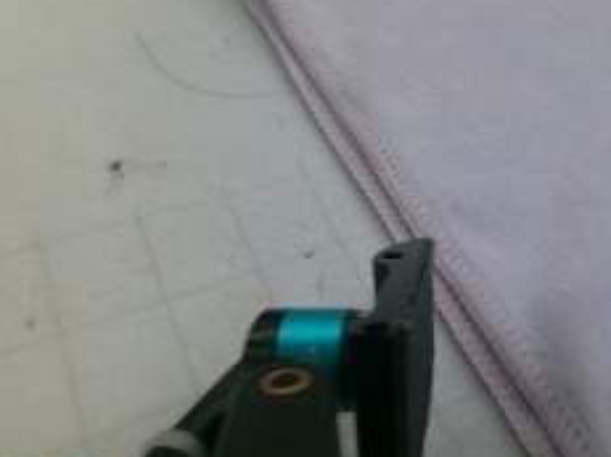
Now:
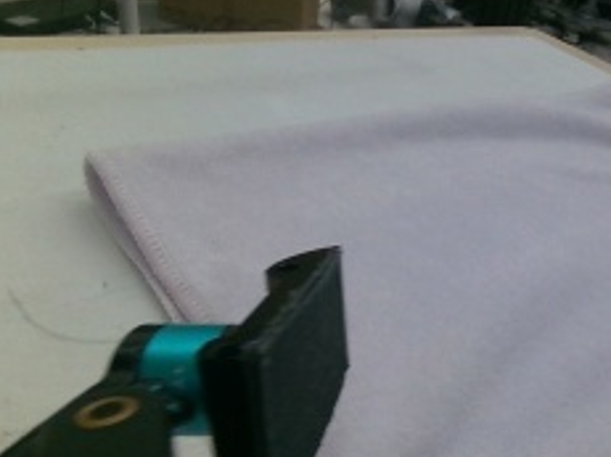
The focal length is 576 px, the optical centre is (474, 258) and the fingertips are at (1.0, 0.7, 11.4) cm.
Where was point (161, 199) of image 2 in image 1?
out of view
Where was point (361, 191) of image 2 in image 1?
out of view
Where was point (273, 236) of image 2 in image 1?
[406, 10]
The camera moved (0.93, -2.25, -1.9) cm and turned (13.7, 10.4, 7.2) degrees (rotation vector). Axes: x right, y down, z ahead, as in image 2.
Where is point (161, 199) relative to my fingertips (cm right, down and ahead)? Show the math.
Match in image 1: out of view, so can't triangulate
Depth ≈ 22.6 cm
Right of the camera = (x − centre x) × depth ÷ focal length = (161 − 474) × 22.6 ÷ 576 = -12.3 cm
Down from the camera = (y − centre y) × depth ÷ focal length = (199 − 258) × 22.6 ÷ 576 = -2.3 cm
Offset = (right, down, depth) − fingertips = (-12.3, -2.3, 22.6) − (1.0, 0.7, 11.4) = (-13.3, -3.0, 11.2) cm
Between the fingers? no
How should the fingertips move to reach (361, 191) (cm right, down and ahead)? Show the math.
Match in image 1: out of view, so can't triangulate
Depth ≈ 26.5 cm
Right of the camera = (x − centre x) × depth ÷ focal length = (361 − 474) × 26.5 ÷ 576 = -5.2 cm
Down from the camera = (y − centre y) × depth ÷ focal length = (191 − 258) × 26.5 ÷ 576 = -3.1 cm
Offset = (right, down, depth) − fingertips = (-5.2, -3.1, 26.5) − (1.0, 0.7, 11.4) = (-6.2, -3.8, 15.1) cm
Between the fingers? no
